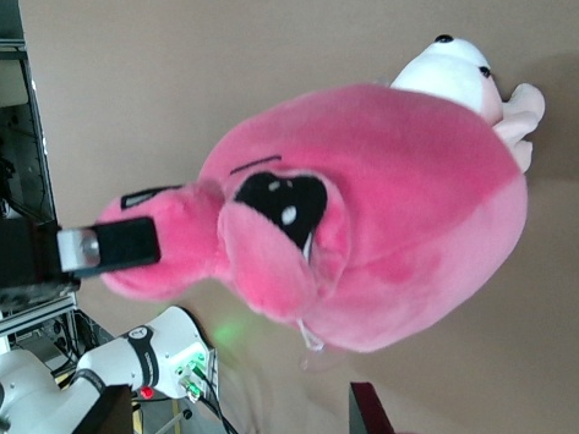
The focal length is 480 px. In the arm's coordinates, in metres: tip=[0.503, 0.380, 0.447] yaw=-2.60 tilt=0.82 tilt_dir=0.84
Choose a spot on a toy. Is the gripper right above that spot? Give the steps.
Toy: at (391, 213)
Going straight down, the gripper lands at: (353, 326)
Error right in the picture ≈ 0.000 m
Error up in the picture ≈ 0.047 m
Picture right, in the arm's axes = (cos(yaw), sin(yaw)) = (cos(-2.60), sin(-2.60)) = (-0.857, -0.516)
Picture up, in the arm's axes = (-sin(yaw), cos(yaw)) = (0.516, -0.857)
Move = error right × picture right + error up × picture up = 0.000 × (-0.857, -0.516) + 0.047 × (0.516, -0.857) = (0.024, -0.040) m
Target = tip + move = (0.503, 0.380) + (0.024, -0.040) = (0.527, 0.340) m
Distance to move = √(0.024² + (-0.040)²) = 0.047 m
Lined up (within 0.02 m)? 0.047 ≥ 0.02, so no
